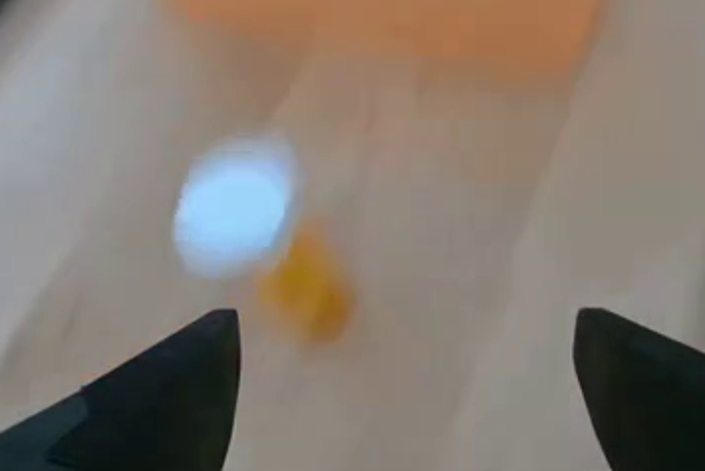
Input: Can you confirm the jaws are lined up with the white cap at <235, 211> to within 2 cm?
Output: No.
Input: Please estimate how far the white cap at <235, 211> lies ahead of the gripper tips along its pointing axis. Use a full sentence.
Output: The forward offset of the white cap at <235, 211> from the gripper's fingertips along the gripper's axis is 31 mm.
